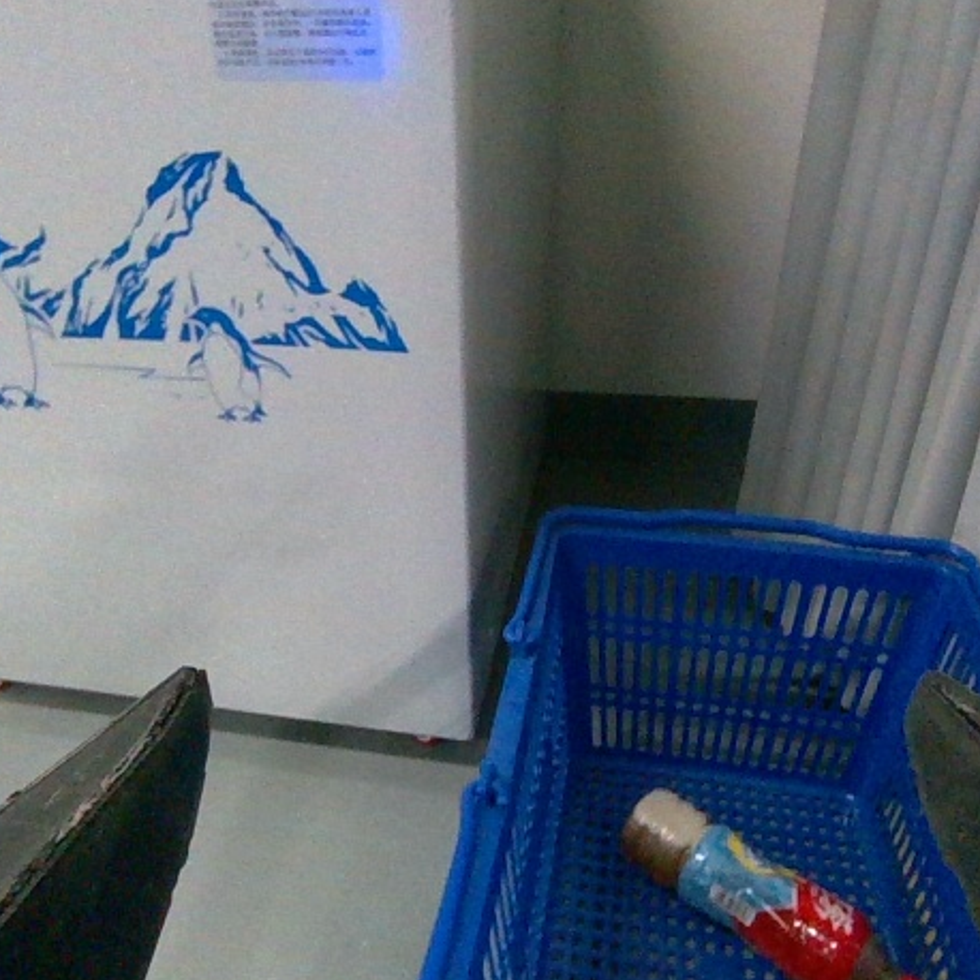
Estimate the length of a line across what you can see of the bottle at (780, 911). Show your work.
Real size ≈ 5.9 cm
Endpoints: (756, 948), (803, 877)
Apparent size = √((803 - 756)² + (948 - 877)²) = 85 px
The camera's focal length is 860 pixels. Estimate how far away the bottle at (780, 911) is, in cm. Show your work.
Distance = focal length · real size / apparent size = 860 · 5.9 / 85 = 59.7 cm
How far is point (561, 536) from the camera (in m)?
0.594
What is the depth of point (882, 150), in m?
0.682
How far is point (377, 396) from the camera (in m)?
0.581
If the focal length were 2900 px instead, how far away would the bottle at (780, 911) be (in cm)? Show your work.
Distance = focal length · real size / apparent size = 2900 · 5.9 / 85 = 201.3 cm
